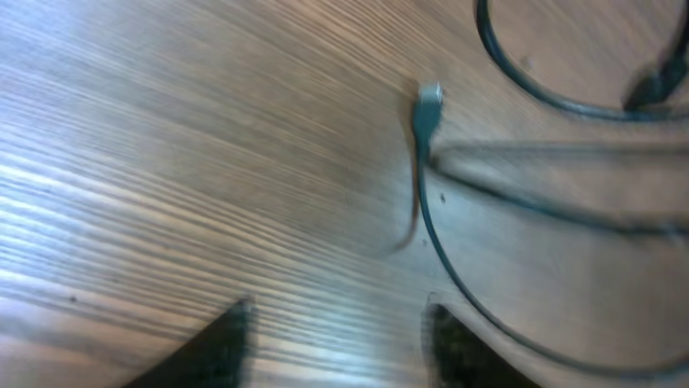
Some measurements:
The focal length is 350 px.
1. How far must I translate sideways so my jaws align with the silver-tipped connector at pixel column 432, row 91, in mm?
right 64 mm
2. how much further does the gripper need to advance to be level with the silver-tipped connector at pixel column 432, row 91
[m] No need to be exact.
0.19 m
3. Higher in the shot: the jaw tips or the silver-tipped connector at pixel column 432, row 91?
the silver-tipped connector at pixel column 432, row 91
